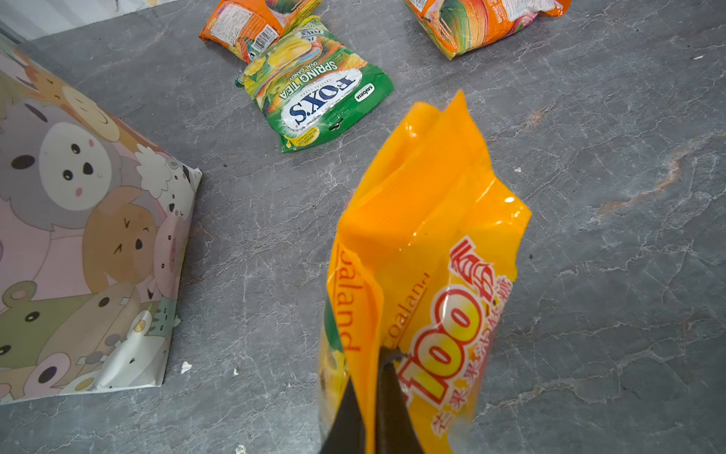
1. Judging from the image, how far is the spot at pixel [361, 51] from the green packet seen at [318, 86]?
9.4 cm
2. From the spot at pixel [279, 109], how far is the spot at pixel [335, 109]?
5.9 cm
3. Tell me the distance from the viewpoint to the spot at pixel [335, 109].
26.8 cm
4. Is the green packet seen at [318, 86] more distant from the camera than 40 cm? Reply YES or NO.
NO
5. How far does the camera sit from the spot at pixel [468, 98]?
27.1 cm
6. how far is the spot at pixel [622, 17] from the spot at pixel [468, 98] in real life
18.6 cm
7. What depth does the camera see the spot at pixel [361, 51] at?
32.3 cm
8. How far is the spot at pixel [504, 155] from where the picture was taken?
24.3 cm
